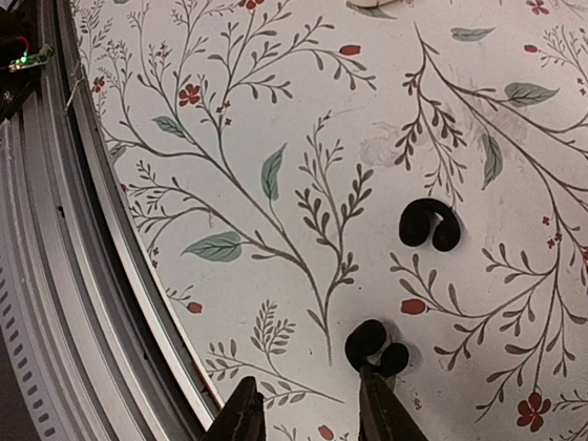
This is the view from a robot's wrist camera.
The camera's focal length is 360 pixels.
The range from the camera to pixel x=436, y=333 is one hundred thirty-nine millimetres.
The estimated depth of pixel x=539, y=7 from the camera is one hundred forty-eight millimetres.
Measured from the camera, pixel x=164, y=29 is two hundred seventeen millimetres away.
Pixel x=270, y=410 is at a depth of one hundred fifty-two millimetres.
